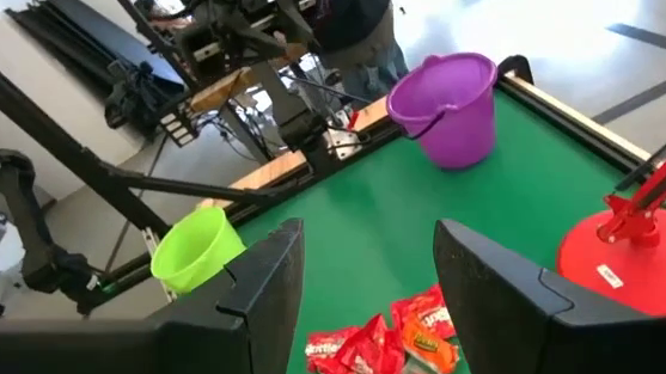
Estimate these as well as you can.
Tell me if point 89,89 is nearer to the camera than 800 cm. yes
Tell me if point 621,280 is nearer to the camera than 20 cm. no
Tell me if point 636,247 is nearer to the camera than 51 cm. yes
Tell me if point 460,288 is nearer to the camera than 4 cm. no
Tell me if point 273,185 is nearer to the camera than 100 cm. yes
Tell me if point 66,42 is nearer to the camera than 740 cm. yes
